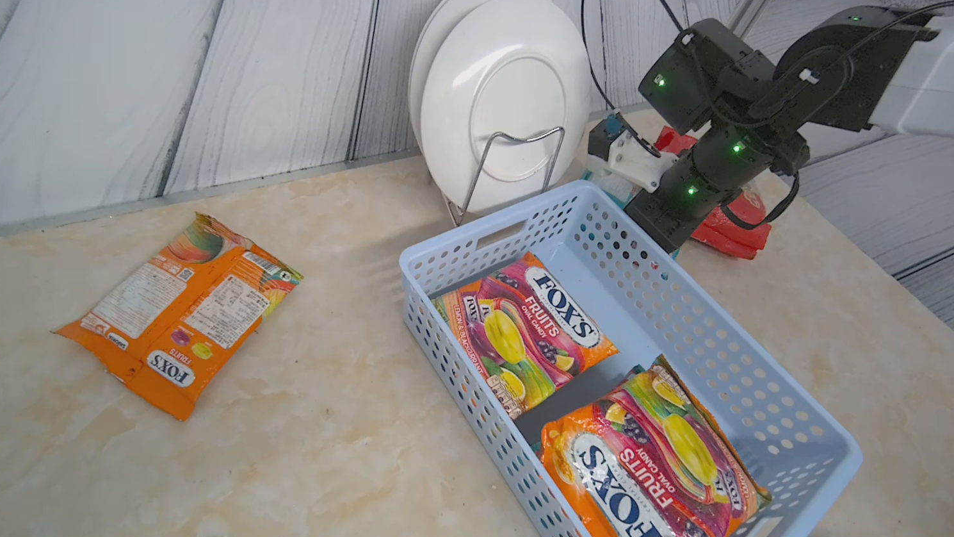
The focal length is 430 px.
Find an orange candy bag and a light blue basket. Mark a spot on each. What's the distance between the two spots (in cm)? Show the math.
Orange candy bag: at (169, 325), depth: about 37.5 cm
Light blue basket: at (648, 304), depth: about 46.3 cm
Gap in the image plane: about 46.4 cm
Depth gap = 46.3 - 37.5 = 8.8 cm
Distance = sqrt(gap in the image plane^2 + depth gap^2) = sqrt(46.4^2 + 8.8^2) = 47.2 cm
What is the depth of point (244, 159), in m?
0.503
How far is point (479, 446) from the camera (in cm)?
38.2
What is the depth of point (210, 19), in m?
0.389
